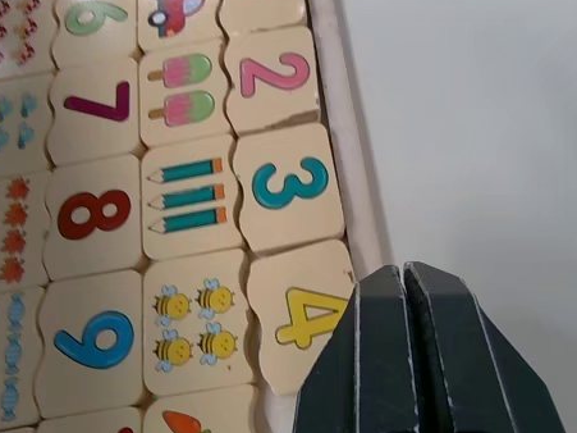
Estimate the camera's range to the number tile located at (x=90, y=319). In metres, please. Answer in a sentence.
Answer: The number tile located at (x=90, y=319) has a depth from the camera of 0.134 m.
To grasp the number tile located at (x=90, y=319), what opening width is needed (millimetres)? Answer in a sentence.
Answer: The width of the number tile located at (x=90, y=319) is 26 mm.
